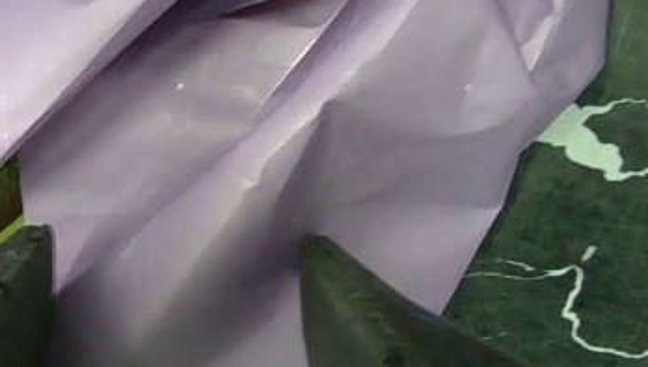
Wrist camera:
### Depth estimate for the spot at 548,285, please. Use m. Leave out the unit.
0.187

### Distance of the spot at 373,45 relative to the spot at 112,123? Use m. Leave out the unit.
0.055

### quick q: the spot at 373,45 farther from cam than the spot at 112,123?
no

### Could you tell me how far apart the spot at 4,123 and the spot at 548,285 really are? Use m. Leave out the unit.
0.120

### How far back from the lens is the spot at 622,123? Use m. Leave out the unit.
0.179

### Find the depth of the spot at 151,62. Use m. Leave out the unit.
0.154

